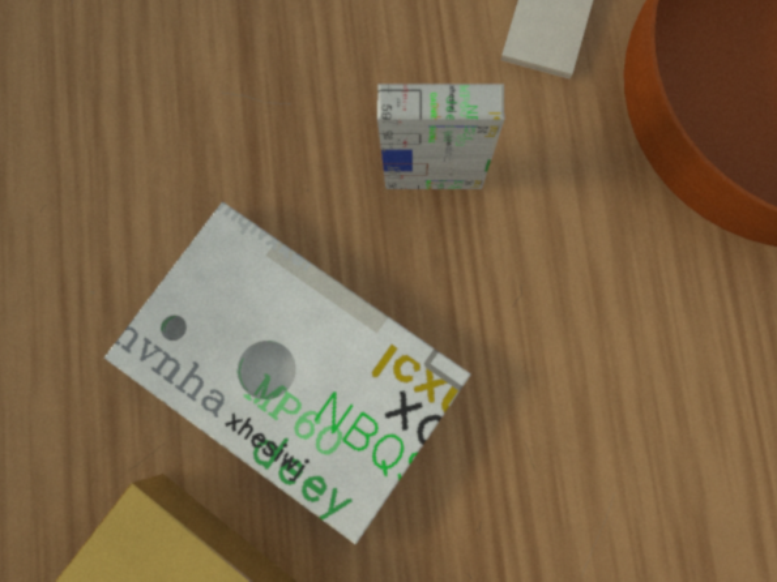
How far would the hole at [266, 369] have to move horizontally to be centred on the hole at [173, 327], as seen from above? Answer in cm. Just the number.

3

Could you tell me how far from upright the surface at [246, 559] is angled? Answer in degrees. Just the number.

0

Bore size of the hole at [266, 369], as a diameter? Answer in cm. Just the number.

2

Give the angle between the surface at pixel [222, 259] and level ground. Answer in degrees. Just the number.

0

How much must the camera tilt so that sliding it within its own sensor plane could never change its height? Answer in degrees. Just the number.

9

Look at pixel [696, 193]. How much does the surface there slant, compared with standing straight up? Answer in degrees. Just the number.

1

